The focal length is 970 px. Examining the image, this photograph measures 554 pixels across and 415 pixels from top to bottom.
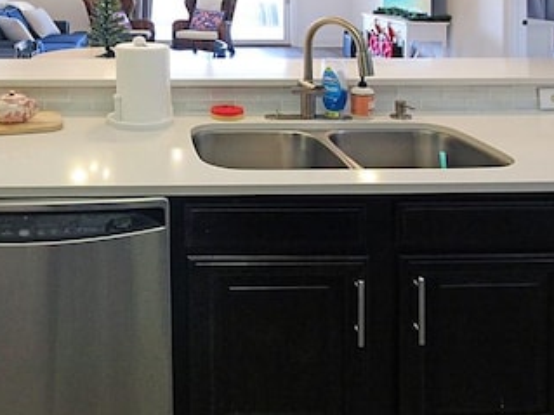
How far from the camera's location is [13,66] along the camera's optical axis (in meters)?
3.53

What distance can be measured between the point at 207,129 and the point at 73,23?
1250cm

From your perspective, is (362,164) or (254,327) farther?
(362,164)

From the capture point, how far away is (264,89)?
10.7 ft

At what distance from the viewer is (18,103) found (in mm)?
2931

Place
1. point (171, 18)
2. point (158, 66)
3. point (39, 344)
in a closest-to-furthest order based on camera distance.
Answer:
point (39, 344) → point (158, 66) → point (171, 18)

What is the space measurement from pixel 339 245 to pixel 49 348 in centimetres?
73

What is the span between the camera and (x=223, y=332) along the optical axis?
2.39m

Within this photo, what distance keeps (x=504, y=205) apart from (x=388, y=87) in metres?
1.00

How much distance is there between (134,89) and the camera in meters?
2.95

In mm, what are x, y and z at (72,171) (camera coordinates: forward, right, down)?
(2388, -509, -91)

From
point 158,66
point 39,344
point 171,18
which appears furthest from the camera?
point 171,18

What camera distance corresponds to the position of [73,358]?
2.25 m

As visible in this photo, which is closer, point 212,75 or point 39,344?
point 39,344

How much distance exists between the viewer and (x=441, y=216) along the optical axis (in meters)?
2.40

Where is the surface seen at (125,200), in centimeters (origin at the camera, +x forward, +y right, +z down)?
(225, -35, -2)

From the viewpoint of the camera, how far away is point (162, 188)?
227 cm

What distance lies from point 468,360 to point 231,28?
1321 centimetres

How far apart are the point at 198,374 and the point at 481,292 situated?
0.72 meters

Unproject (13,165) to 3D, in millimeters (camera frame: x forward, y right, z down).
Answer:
(2431, -671, -107)

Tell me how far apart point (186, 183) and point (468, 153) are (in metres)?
1.02

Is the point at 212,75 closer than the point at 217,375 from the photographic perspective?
No

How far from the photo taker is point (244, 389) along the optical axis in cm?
242
